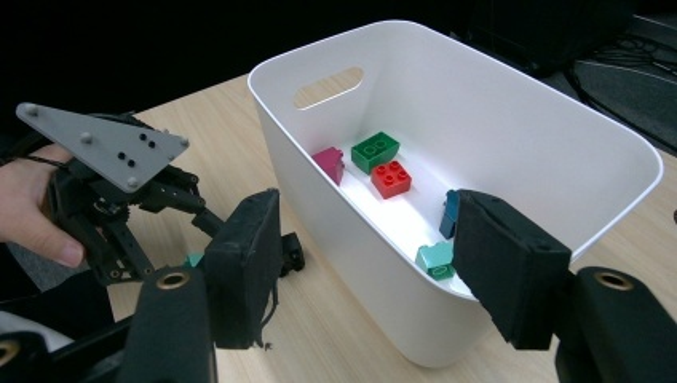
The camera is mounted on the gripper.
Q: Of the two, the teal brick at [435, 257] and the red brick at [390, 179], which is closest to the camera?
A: The teal brick
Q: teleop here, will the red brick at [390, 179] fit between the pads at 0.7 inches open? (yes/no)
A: No
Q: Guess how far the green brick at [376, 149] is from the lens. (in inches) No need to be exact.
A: 16 inches
